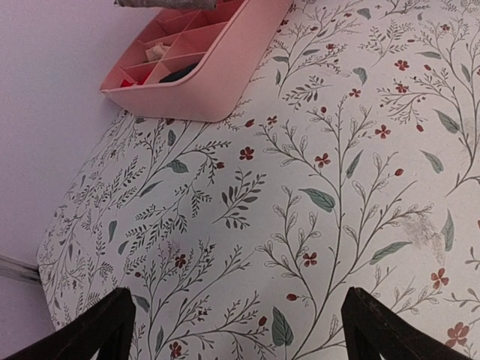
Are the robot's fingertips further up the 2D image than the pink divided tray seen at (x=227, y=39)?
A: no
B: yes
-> A
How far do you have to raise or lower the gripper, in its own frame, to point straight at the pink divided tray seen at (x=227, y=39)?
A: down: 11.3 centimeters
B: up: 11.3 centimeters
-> B
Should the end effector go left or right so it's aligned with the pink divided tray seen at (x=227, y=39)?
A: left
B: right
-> A
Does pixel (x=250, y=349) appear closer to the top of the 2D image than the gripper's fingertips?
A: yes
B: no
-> B
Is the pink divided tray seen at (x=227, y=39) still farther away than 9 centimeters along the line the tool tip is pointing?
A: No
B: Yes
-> B
